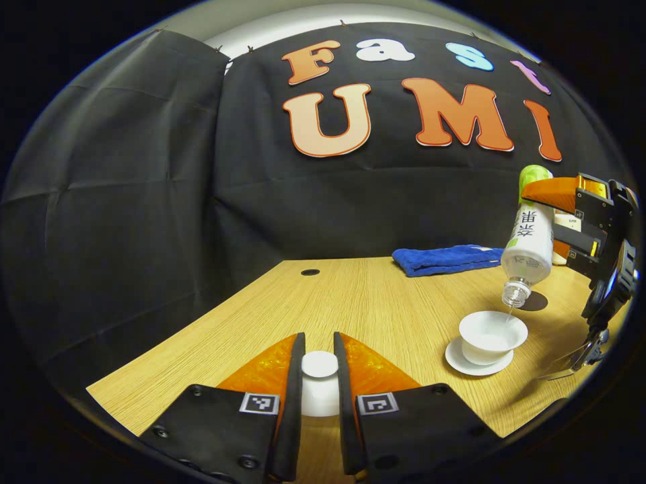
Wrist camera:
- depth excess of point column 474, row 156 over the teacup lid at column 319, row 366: 43.1 centimetres.
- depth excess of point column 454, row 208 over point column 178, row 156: 10.8 centimetres.
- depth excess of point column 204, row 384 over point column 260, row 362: 6.8 centimetres.
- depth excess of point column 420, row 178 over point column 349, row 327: 28.8 centimetres.
